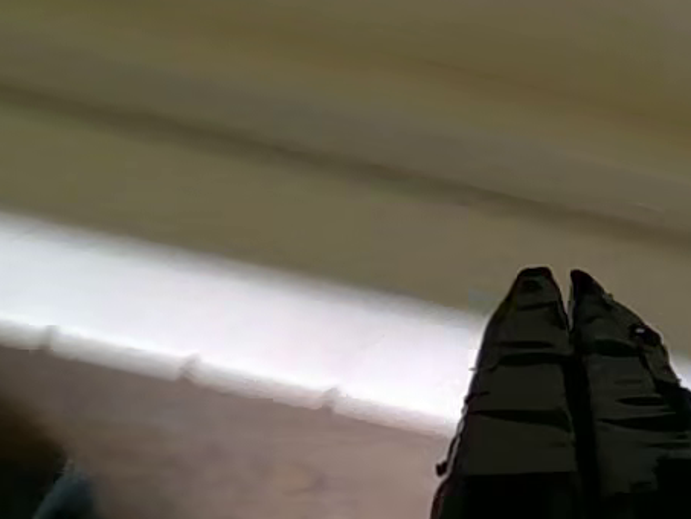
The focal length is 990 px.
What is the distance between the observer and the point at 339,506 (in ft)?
2.15

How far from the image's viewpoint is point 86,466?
2.211 feet

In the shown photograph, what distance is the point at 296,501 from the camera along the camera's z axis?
0.66 m

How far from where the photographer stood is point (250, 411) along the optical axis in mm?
643

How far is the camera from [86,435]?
667mm

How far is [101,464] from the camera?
0.67 m

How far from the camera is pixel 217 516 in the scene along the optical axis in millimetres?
673
